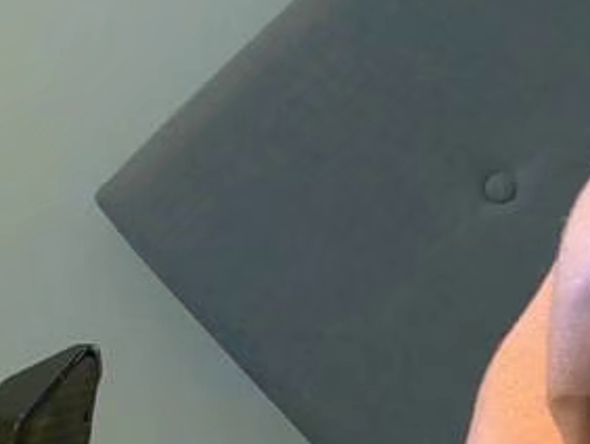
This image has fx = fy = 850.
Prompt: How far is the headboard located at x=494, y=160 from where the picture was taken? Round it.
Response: 61 cm.

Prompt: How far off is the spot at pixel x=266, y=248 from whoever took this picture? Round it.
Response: 60 cm.

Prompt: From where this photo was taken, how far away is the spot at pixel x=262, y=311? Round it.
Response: 60 cm.

